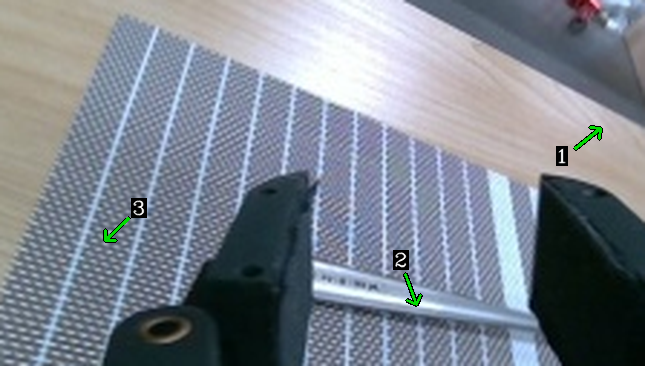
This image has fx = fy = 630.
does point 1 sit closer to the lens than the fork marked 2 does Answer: No
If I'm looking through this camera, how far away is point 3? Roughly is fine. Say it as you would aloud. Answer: One hundred sixty-seven millimetres
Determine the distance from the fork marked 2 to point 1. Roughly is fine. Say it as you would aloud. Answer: One hundred ninety-one millimetres
